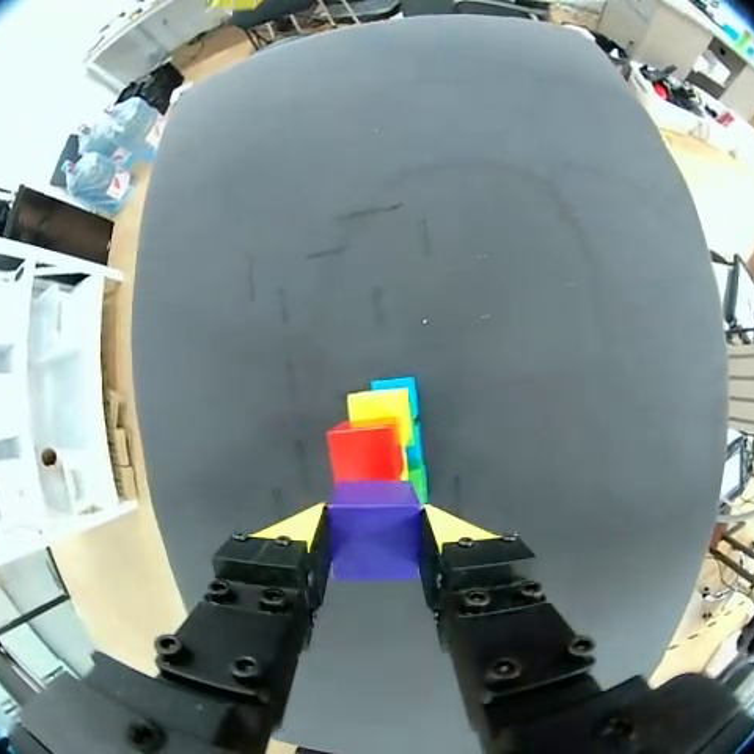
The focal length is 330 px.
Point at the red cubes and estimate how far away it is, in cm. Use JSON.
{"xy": [365, 451], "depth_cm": 15.1}
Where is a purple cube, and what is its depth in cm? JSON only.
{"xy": [374, 544], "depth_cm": 10.1}
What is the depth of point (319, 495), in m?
0.280
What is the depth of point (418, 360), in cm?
26.2
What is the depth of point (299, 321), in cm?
28.0
